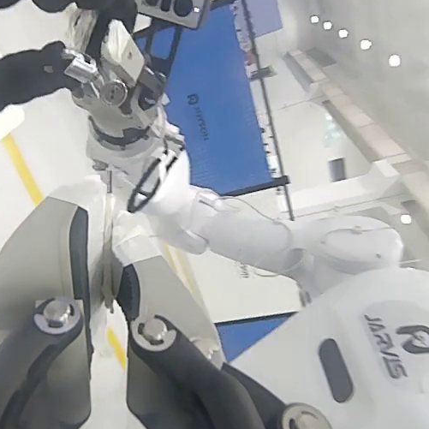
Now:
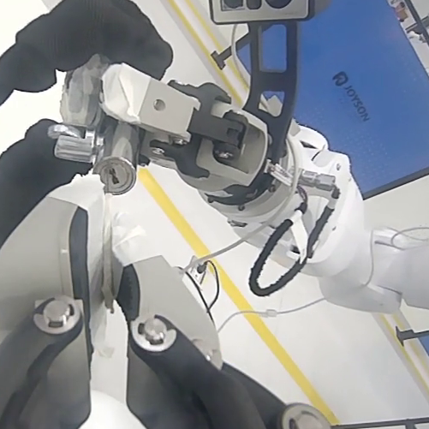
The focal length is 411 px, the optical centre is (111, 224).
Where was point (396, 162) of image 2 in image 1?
[222, 179]
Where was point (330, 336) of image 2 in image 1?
hidden
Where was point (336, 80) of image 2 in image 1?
[189, 100]
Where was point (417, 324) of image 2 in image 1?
[215, 316]
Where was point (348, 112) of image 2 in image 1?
[194, 129]
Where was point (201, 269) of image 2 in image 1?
hidden
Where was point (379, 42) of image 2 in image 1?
[228, 76]
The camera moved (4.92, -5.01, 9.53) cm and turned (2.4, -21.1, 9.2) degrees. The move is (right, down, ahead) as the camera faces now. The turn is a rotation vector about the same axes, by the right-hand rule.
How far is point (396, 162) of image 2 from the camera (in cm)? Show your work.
Match in image 1: (222, 179)
Lens distortion: too large to triangulate
Depth by eye ≈ 286.4 cm
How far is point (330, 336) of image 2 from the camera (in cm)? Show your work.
Match in image 1: hidden, so can't triangulate
Depth by eye ≈ 264.9 cm
